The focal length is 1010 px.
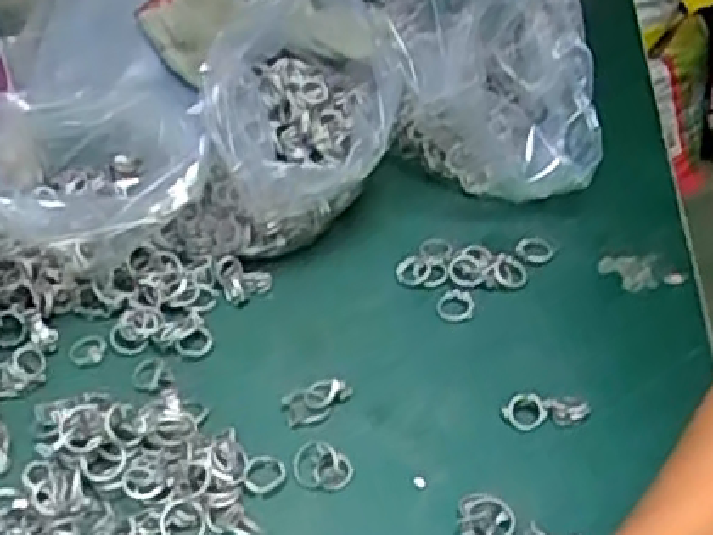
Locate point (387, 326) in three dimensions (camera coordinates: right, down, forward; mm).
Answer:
(18, 33, 565)

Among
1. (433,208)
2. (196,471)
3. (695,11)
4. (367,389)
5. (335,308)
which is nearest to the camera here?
(196,471)

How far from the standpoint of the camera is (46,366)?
55.4 centimetres

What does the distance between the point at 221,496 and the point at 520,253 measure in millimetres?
236

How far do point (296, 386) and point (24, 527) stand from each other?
0.498 ft

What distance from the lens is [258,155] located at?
0.625m

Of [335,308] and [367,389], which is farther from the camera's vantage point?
[335,308]

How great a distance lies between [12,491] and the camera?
1.607 ft

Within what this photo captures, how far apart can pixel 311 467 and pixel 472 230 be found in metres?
0.202

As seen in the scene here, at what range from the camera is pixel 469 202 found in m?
0.649

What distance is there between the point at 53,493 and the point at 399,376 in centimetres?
18.5

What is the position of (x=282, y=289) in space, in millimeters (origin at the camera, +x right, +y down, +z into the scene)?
(-44, 13, 604)

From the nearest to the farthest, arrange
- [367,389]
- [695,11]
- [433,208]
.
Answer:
[367,389] < [433,208] < [695,11]

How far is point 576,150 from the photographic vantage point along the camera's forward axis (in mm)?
621

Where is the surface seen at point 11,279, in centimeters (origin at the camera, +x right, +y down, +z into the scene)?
(-20.7, 0.7, 59.5)

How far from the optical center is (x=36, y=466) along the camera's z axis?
491 mm

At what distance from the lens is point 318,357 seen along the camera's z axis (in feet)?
1.800

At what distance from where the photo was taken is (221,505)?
46.8 centimetres

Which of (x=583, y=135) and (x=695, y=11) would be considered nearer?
(x=583, y=135)

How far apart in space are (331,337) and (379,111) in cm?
15.0

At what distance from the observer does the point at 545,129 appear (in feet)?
2.107

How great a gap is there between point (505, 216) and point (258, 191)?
0.503 feet
